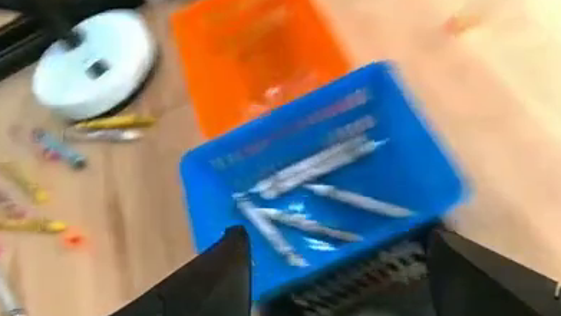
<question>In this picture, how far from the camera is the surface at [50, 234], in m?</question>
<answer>0.403 m.</answer>
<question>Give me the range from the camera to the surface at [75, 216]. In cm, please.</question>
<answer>40.5 cm.</answer>
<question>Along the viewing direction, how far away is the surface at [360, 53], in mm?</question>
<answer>391 mm.</answer>
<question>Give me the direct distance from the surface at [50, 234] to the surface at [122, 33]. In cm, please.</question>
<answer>20.6 cm.</answer>
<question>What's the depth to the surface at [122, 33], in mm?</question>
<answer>474 mm.</answer>
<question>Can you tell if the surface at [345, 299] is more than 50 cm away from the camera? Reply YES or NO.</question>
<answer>NO.</answer>
